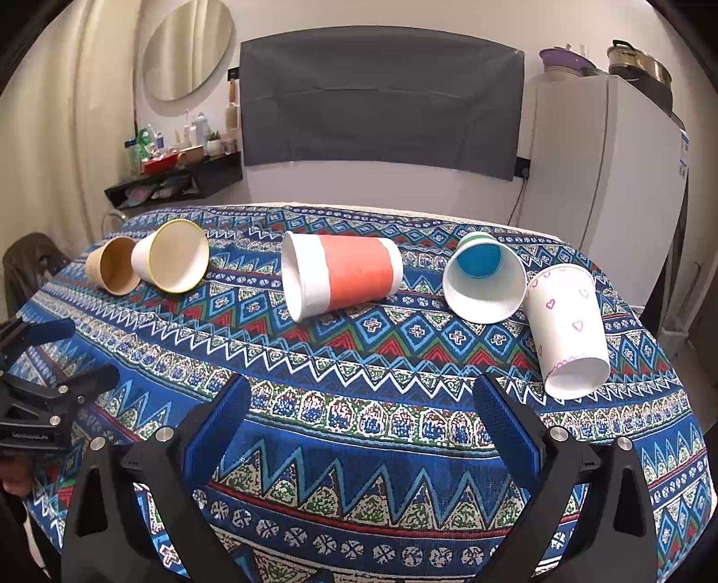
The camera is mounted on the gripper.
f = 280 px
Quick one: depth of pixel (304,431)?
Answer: 14.9 cm
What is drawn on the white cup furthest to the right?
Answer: It is decorated with small pink heart outlines.
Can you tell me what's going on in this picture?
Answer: Five paper cups lie on their sides on a table with a patterned blue cloth, with robot gripper jaws in the foreground and a room with a fridge, a mirror and a grey-covered wall area behind.
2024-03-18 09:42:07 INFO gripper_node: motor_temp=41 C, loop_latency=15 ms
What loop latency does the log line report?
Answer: 15 ms
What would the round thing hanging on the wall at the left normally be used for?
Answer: Seeing your reflection
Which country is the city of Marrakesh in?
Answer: Marrakesh is in Morocco.
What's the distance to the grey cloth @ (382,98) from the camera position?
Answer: 86.2 cm
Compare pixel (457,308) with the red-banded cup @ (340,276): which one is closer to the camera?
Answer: the red-banded cup @ (340,276)
